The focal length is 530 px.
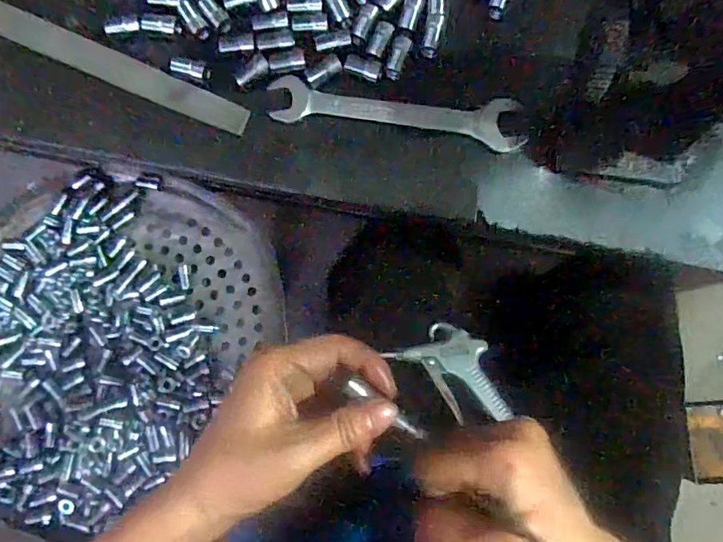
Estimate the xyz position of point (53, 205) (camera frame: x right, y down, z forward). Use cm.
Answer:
(-34.7, -7.5, 60.0)

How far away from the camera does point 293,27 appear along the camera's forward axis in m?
0.377

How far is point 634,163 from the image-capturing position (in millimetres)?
354

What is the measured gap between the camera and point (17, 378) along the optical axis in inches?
22.59

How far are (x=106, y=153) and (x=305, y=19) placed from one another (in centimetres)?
32.2

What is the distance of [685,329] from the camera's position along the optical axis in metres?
0.946

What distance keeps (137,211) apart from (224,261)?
11.2 cm

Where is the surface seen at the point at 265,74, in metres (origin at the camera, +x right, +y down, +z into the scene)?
(-0.069, -0.140, 0.378)

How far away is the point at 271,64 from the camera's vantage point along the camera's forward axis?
37.7cm

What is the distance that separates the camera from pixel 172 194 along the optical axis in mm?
590

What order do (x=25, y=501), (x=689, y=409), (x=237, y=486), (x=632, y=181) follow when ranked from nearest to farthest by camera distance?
(x=237, y=486)
(x=632, y=181)
(x=25, y=501)
(x=689, y=409)

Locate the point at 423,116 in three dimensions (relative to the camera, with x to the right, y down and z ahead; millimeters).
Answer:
(44, -110, 376)

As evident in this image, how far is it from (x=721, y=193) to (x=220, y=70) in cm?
35.4

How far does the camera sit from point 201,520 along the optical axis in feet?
0.825

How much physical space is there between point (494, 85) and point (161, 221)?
1.293 ft

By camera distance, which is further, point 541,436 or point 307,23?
point 307,23

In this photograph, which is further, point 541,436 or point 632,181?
point 632,181

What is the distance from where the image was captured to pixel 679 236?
0.359 m

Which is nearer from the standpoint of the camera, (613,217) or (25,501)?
(613,217)

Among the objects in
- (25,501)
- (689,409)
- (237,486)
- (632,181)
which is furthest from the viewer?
(689,409)

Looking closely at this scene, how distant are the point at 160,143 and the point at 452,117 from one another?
353 millimetres

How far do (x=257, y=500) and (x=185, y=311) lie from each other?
0.364m

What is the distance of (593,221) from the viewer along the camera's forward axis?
367mm
